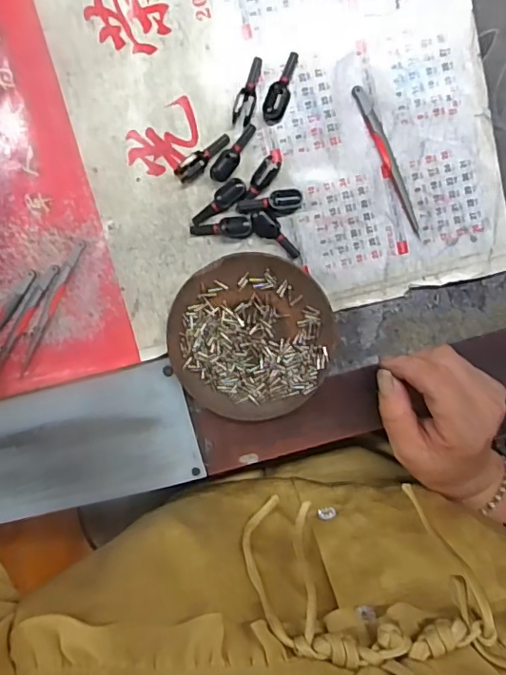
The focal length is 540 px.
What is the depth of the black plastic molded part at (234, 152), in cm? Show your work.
Endpoints: (254, 125), (214, 181)
Physical span ≈ 4.6 cm
Span in the image = √((254 - 214)² + (181 - 125)²) = 69 px
Distance = focal length × physical span / span in the image = 540 × 4.6 / 69 = 36.0 cm
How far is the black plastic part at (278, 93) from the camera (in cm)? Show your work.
Endpoints: (295, 52), (267, 125)
Physical span ≈ 5.1 cm
Span in the image = √((295 - 267)² + (125 - 52)²) = 78 px
Distance = focal length × physical span / span in the image = 540 × 5.1 / 78 = 35.3 cm
